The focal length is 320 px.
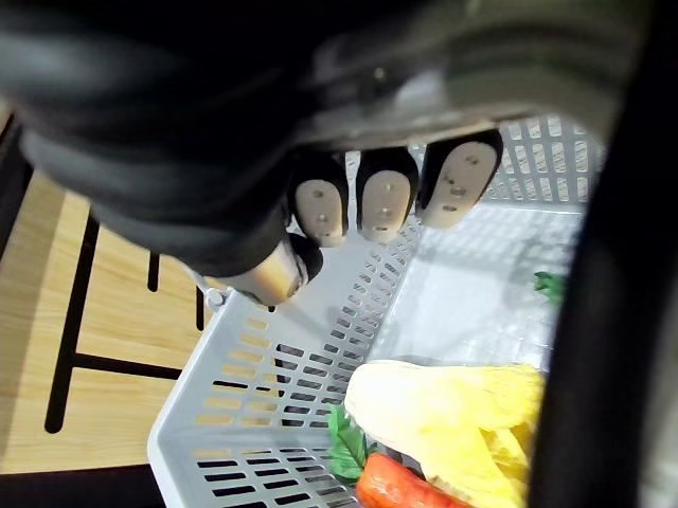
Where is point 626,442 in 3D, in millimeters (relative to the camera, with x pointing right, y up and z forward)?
(47, -28, 50)

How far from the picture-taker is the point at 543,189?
0.955ft

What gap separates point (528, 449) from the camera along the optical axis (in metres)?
0.172

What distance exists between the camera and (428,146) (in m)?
0.085

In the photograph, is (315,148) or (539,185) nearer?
(315,148)

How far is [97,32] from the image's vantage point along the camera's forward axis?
0.126 feet

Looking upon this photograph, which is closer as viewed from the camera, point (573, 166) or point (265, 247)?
point (265, 247)

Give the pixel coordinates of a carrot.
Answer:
(396,489)

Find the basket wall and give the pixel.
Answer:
(270,398)

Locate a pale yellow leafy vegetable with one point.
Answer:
(457,413)

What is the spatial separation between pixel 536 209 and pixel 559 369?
317 mm

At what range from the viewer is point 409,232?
1.183 ft

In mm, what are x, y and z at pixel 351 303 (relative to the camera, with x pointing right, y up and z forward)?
(20, -36, 315)

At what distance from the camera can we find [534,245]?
11.75 inches

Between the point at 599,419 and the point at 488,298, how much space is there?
276 millimetres

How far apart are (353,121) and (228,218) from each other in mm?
31

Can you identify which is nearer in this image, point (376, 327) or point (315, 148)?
point (315, 148)

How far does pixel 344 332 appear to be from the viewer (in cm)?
31.1

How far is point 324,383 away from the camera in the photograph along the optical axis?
305 millimetres
